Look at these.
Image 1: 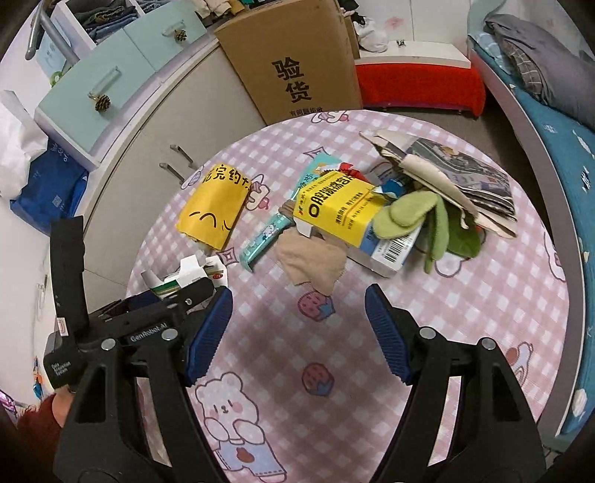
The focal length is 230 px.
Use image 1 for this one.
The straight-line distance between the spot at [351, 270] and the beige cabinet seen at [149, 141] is 0.612 m.
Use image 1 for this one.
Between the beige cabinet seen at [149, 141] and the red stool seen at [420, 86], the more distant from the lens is the red stool.
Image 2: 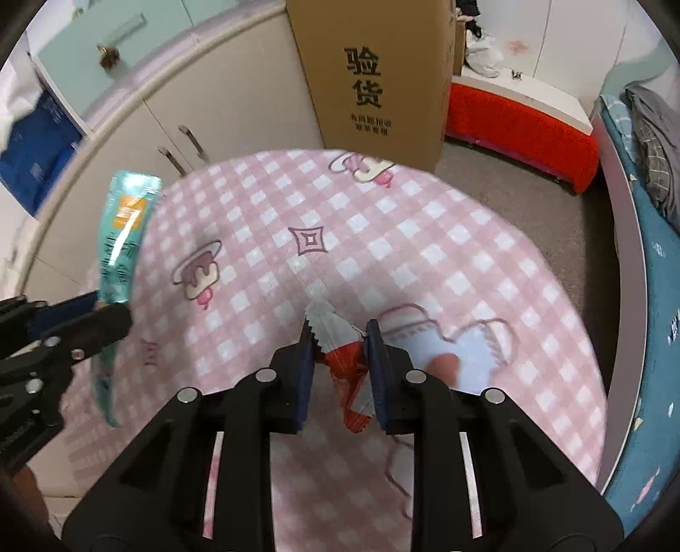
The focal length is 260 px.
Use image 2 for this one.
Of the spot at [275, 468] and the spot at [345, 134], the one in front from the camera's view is the spot at [275, 468].
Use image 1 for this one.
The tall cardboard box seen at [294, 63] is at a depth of 0.706 m.
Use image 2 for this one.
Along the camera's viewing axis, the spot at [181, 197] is 0.223 m out.
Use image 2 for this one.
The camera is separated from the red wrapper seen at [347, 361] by 0.104 m.
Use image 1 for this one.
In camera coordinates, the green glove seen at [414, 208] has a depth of 0.127 m.
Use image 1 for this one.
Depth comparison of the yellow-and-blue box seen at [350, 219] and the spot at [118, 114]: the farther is the spot at [118, 114].
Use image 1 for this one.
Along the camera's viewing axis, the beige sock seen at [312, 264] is 0.184 m out.
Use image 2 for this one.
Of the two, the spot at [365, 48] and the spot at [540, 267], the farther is the spot at [365, 48].
